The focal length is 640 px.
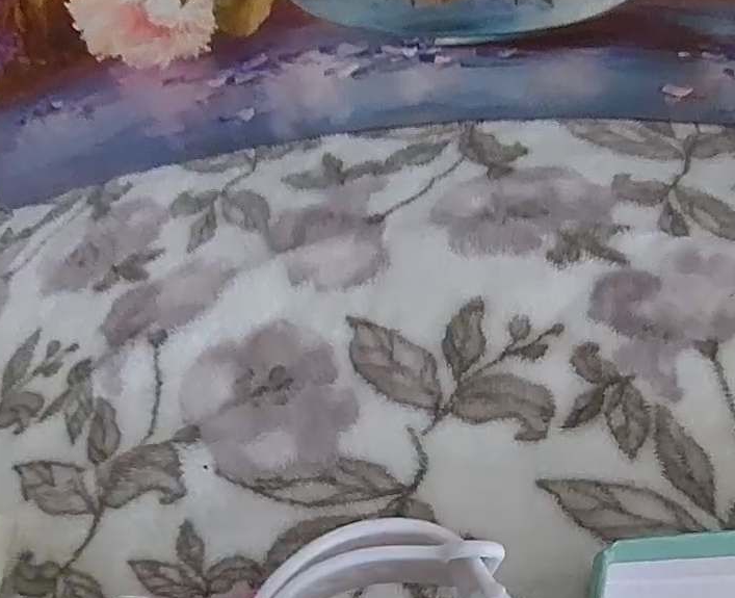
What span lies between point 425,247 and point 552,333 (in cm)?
6.7

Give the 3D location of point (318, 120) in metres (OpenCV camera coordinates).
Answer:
(-0.025, -0.097, 0.332)

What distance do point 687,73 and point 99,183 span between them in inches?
13.05

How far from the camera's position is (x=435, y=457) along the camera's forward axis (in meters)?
0.20

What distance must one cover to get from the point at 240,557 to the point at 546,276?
6.06 inches

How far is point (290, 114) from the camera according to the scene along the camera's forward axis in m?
0.33

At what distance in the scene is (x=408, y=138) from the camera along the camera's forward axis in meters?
0.32

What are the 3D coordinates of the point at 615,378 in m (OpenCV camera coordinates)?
(0.085, 0.024, 0.208)

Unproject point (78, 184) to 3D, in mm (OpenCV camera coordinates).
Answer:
(-177, -80, 369)

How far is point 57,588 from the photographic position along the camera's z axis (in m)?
0.20

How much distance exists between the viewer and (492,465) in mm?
196

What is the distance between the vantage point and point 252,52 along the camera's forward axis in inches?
12.22

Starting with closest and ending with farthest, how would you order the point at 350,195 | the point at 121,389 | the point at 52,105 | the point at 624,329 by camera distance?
the point at 624,329 → the point at 121,389 → the point at 350,195 → the point at 52,105

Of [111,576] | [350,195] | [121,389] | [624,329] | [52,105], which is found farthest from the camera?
[52,105]

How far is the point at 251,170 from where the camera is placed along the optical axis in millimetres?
331

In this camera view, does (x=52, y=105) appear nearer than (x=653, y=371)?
No

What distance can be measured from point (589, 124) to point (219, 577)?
26.8cm

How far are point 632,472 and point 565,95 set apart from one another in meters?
0.20

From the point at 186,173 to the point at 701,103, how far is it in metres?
0.27

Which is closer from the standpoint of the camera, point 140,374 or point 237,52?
point 140,374

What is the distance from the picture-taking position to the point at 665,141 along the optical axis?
288 millimetres

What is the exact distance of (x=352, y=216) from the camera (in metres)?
0.29

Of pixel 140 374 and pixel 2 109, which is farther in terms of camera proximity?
pixel 2 109
